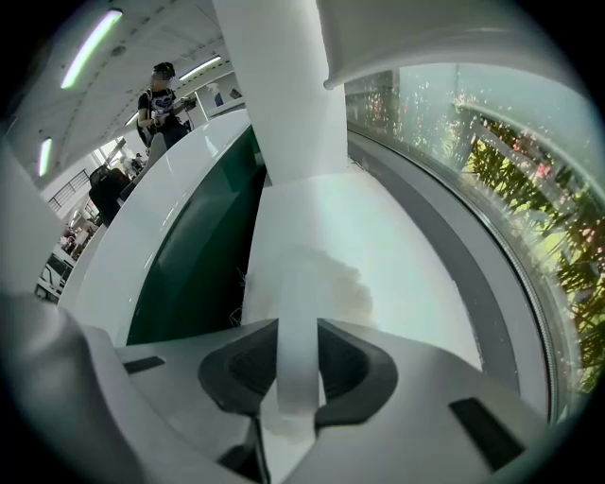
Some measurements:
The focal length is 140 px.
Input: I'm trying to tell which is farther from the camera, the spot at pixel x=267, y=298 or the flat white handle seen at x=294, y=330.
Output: the spot at pixel x=267, y=298
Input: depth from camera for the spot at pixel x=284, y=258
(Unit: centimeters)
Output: 19.9 cm
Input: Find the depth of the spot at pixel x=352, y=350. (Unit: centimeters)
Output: 6.1 cm
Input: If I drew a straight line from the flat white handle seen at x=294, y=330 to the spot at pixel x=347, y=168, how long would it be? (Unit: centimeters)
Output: 34.4 cm
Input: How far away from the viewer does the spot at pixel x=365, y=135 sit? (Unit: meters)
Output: 0.339 m
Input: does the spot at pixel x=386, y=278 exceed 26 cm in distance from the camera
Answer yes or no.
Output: no
